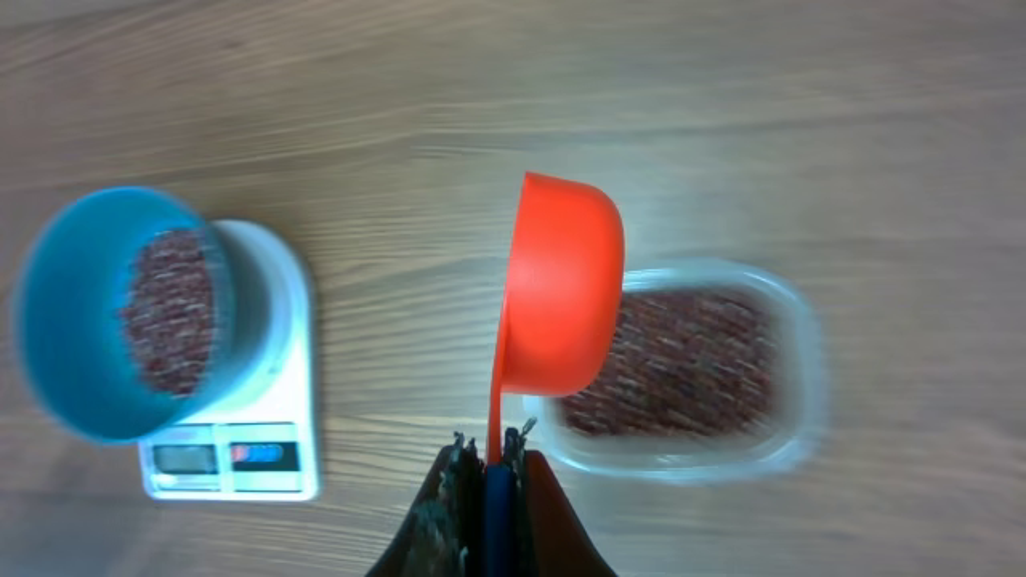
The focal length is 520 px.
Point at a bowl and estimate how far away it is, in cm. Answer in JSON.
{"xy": [72, 289], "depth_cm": 37.6}
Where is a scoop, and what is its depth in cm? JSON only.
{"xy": [565, 273], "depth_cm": 11.4}
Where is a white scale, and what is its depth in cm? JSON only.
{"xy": [236, 455], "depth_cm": 40.4}
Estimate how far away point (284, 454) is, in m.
0.40
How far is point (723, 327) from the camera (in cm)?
32.1
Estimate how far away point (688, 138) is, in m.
0.37
